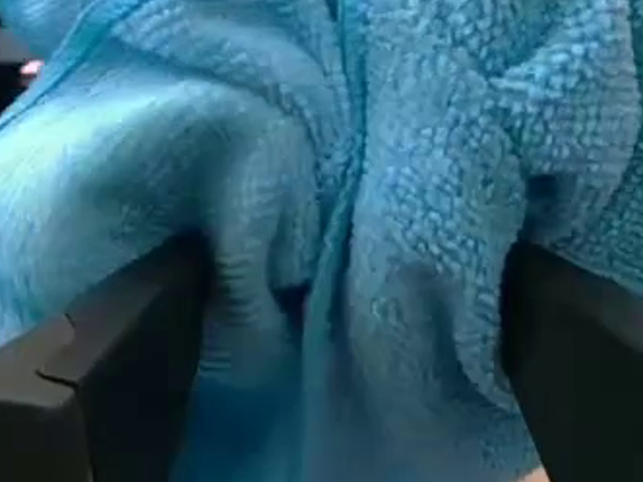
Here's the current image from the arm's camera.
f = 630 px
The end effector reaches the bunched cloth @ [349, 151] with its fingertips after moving 2 mm left, 24 mm up and 9 mm back.
